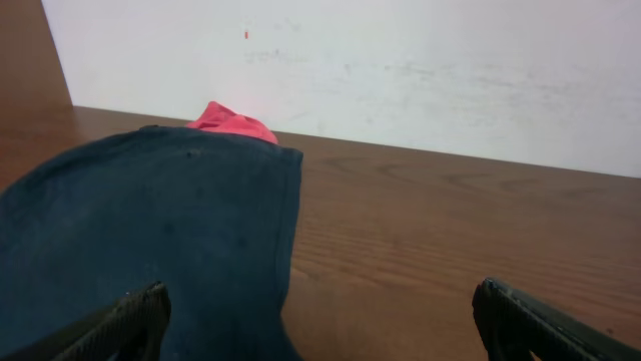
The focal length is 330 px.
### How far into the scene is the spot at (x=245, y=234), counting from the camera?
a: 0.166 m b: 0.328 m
b: 0.328 m

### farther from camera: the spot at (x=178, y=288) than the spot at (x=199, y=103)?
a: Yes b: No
b: No

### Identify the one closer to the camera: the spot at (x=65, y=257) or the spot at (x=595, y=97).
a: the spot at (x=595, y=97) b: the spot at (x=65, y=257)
b: the spot at (x=65, y=257)

